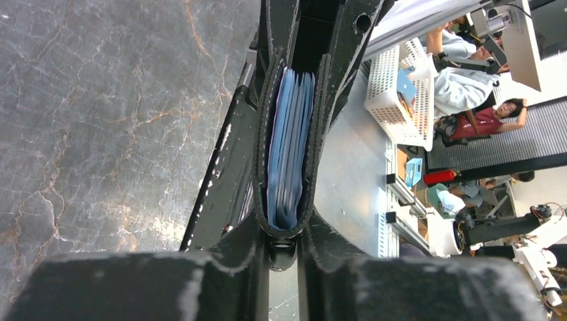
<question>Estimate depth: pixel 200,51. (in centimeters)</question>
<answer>39.7 cm</answer>
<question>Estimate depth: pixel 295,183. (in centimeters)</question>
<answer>10.0 cm</answer>
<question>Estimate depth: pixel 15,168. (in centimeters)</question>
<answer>22.5 cm</answer>
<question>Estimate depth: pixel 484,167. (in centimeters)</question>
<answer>388.4 cm</answer>
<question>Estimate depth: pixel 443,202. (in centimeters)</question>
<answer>264.1 cm</answer>
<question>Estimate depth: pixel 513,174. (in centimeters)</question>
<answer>386.4 cm</answer>
